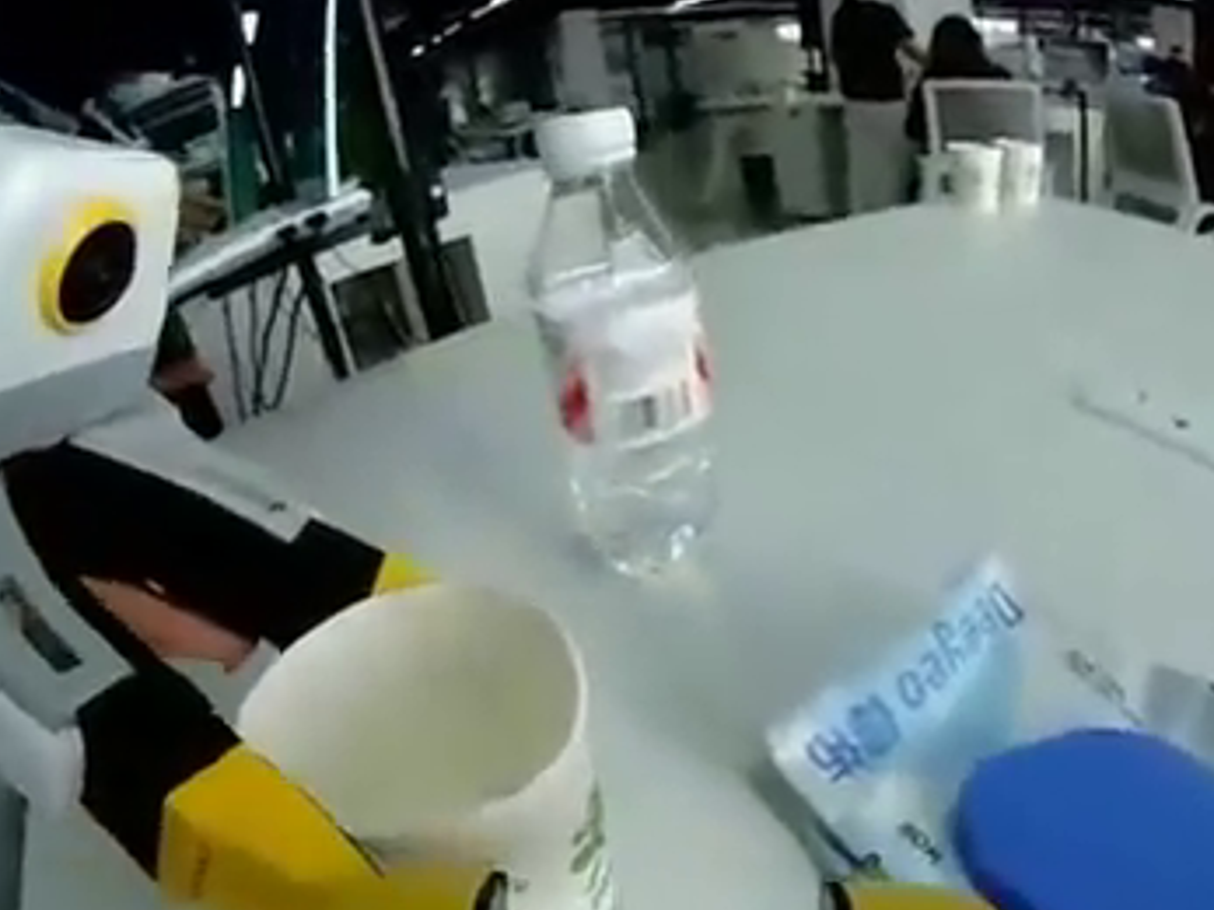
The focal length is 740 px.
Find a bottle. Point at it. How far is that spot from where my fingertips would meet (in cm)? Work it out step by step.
Where the fingertips would meet: pixel (714, 857), depth: about 12.8 cm
Bottle: pixel (610, 285), depth: about 23.0 cm
Forward = object depth - fingertip depth = 23.0 - 12.8 = 10.2 cm
Right of the fingertips: about -2.5 cm
Down from the fingertips: about -14.4 cm
Distance = sqrt(forward^2 + right^2 + down^2) = sqrt(10.2^2 + (-2.5)^2 + (-14.4)^2) = 17.8 cm
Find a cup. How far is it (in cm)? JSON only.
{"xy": [425, 712], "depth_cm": 15.2}
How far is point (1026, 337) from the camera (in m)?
0.45
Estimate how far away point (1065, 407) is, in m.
0.36
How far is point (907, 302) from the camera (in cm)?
52.6
